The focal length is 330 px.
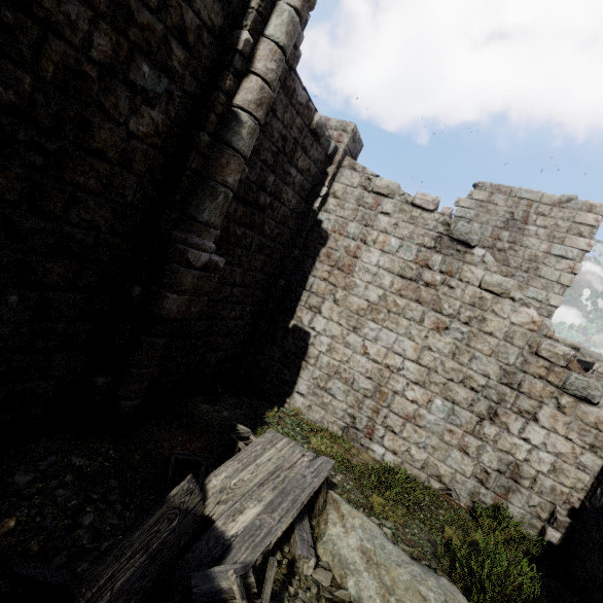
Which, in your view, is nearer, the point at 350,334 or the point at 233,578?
the point at 233,578

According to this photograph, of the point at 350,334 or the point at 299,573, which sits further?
the point at 350,334

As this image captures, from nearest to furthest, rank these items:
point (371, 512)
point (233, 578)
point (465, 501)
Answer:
point (233, 578) < point (371, 512) < point (465, 501)

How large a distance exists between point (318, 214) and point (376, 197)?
1.73 m

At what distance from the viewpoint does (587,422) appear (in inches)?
294

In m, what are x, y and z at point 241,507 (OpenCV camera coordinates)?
(-0.82, 2.80, 4.49)

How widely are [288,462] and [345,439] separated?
4.25 meters

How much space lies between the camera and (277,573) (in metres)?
4.29

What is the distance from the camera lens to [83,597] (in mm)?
2787

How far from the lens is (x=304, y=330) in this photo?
9.78 metres

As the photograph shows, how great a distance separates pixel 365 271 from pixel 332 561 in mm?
6577

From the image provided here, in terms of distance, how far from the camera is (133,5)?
3.80 metres

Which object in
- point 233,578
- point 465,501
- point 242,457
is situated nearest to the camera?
point 233,578

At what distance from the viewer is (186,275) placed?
210 inches

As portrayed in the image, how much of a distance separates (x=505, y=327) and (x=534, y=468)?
3216 millimetres

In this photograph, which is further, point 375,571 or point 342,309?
point 342,309

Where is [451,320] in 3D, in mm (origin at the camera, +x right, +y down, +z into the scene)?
(3782, 479, 8468)

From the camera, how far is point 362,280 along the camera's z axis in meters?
9.31

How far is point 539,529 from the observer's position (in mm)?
7615

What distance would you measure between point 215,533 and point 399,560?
107 inches

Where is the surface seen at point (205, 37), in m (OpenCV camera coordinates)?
(-1.42, -3.90, 4.77)

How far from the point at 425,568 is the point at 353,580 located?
122cm

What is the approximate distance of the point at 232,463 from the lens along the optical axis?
5321mm
